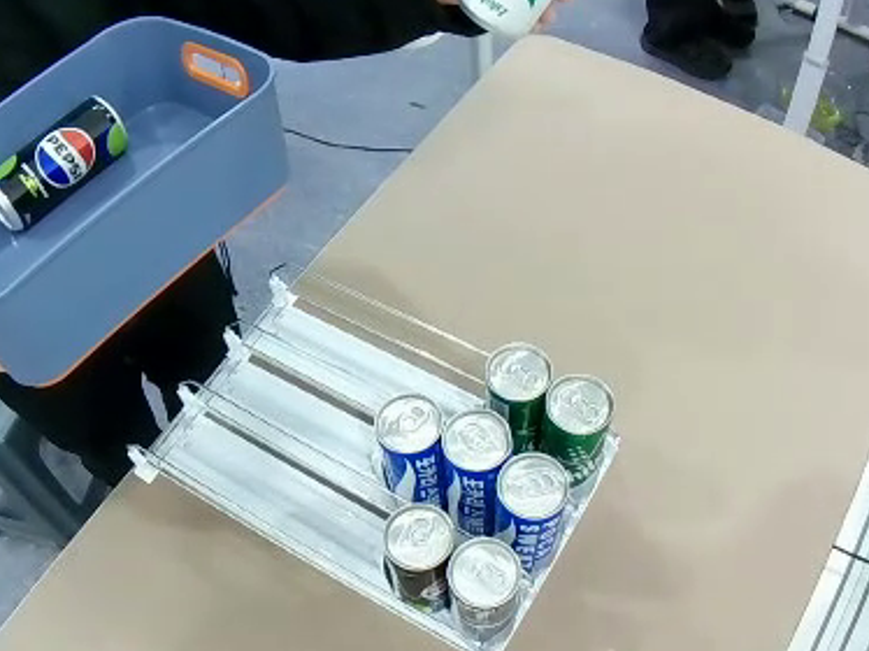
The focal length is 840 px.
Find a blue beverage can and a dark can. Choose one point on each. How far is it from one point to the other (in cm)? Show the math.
Blue beverage can: at (407, 424), depth ≈ 61.8 cm
Dark can: at (47, 168), depth ≈ 58.2 cm
Gap across the image ≈ 33.3 cm
Depth gap = 61.8 - 58.2 = 3.6 cm
Distance = √(gap across the image² + depth gap²) = √(33.3² + 3.6²) = 33.5 cm
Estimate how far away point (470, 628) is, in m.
0.614
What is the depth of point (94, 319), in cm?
53.3
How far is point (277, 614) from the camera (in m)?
0.701
